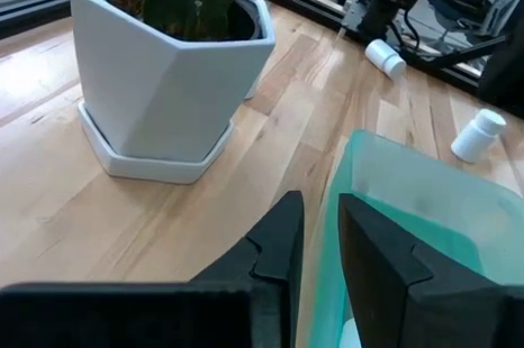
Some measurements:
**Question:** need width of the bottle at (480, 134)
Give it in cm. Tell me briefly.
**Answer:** Just about 3.8 cm.

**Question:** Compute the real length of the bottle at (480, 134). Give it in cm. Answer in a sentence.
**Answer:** It's 7.5 cm long.

